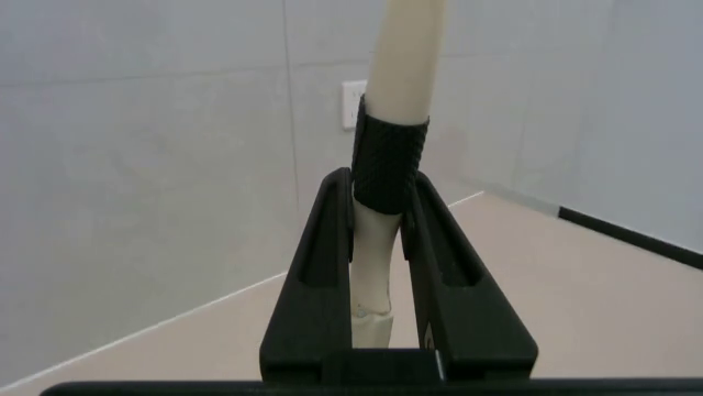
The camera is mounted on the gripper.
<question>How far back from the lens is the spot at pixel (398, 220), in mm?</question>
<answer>103 mm.</answer>
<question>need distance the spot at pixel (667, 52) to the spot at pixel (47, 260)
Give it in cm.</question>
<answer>150.2 cm.</answer>
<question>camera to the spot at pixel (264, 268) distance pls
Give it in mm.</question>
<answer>631 mm.</answer>
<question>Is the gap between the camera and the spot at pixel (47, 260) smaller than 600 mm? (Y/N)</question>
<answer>Y.</answer>
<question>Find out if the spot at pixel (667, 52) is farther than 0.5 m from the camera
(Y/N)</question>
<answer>Y.</answer>
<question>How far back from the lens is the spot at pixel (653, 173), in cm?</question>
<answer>105.8 cm.</answer>
